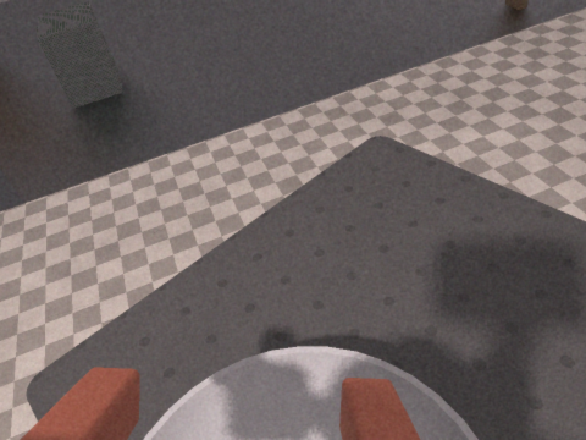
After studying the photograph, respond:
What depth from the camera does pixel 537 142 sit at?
38.1cm

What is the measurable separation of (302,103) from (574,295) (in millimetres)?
1775

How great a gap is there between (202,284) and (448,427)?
0.614 feet

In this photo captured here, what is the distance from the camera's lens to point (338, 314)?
29.3 cm

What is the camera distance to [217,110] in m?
2.041

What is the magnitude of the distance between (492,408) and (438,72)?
340mm

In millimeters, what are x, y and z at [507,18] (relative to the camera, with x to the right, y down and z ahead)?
(963, -903, 2216)

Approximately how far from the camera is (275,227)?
0.356 meters

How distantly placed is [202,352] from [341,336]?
3.25 inches

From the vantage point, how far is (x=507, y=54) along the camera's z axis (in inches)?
19.09

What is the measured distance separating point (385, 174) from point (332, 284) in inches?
4.44

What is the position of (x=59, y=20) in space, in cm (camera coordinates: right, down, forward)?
(-103.3, -88.1, 215.6)

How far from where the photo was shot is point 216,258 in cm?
34.3

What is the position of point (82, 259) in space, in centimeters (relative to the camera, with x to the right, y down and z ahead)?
(-15.9, 3.0, 36.8)

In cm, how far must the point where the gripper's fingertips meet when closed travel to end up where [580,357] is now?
19.9

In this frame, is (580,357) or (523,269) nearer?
(580,357)

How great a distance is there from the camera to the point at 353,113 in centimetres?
45.3

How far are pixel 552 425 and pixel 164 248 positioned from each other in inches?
10.40

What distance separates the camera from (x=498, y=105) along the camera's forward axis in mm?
425

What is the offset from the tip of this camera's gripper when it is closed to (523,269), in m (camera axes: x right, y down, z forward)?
(0.152, -0.020, 0.160)

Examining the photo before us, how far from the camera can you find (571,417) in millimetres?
231
